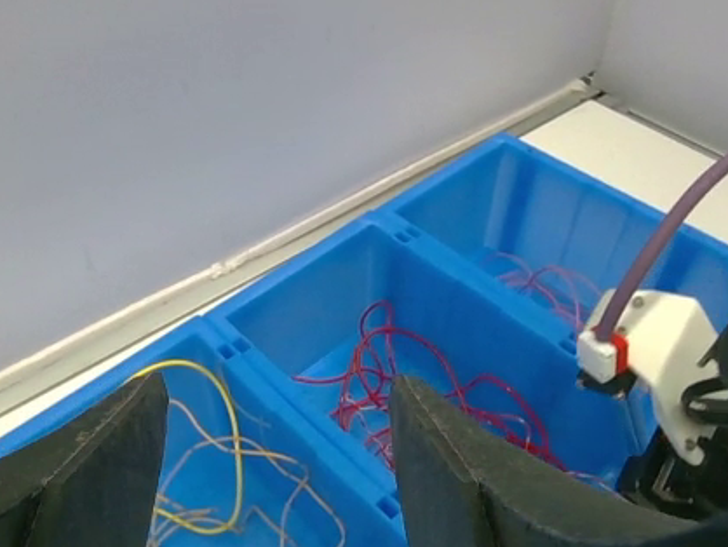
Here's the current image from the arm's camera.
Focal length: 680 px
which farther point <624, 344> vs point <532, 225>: Point <532, 225>
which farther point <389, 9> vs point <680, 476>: Point <389, 9>
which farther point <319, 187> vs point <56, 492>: Point <319, 187>
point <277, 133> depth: 59 cm
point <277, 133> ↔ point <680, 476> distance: 41 cm
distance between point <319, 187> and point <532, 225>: 21 cm
